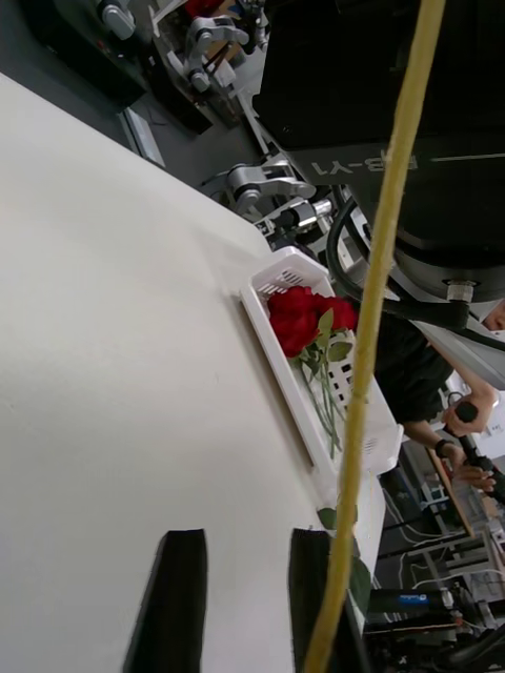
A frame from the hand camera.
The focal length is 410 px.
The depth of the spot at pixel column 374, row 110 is 10.4 centimeters.
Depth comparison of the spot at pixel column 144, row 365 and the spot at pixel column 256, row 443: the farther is the spot at pixel column 256, row 443.
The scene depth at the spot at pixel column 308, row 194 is 218.9 centimeters.
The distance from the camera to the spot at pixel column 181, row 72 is 353.5 centimeters.
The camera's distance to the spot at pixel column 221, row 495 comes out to 40.3 centimeters.
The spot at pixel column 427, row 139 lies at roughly 9.9 centimeters from the camera.
